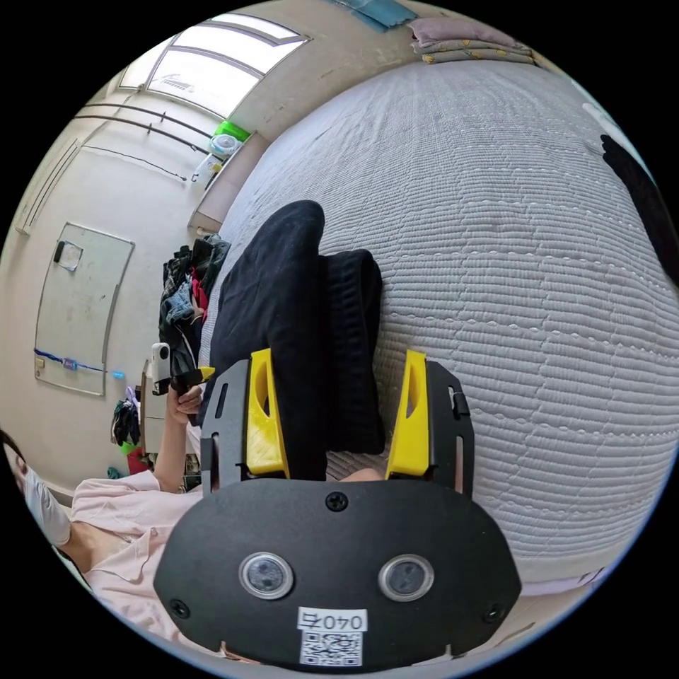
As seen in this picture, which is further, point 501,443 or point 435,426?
point 501,443

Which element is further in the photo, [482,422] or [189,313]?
[189,313]

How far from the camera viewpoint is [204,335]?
2.262ft

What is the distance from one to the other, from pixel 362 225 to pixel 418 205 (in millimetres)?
89

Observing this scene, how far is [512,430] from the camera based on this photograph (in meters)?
0.11

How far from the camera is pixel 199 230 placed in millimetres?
1423

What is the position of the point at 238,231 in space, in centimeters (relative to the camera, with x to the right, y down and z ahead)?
(-49.7, -55.1, 78.3)

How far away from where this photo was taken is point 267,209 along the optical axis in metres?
0.59

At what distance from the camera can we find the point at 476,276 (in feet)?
0.51

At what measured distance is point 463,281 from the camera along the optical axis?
6.41 inches

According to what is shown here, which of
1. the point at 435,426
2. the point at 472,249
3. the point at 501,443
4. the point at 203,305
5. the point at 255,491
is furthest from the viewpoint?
the point at 203,305

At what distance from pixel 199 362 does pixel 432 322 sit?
2.726 feet

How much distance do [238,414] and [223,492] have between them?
0.04 metres

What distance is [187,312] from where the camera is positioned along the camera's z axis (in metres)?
0.66

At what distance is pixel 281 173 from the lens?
0.67 metres

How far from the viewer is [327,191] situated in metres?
0.36

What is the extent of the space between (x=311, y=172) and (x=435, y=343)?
618mm

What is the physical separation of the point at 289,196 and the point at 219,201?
1447mm

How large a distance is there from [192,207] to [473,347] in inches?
95.17

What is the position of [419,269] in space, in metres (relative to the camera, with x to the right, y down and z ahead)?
(0.083, -0.083, 0.195)

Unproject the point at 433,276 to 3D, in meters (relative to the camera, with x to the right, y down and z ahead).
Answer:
(0.093, -0.071, 0.183)

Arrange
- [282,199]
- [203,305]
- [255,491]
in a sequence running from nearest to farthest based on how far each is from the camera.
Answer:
[255,491], [282,199], [203,305]

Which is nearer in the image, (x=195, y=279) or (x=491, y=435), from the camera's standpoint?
(x=491, y=435)
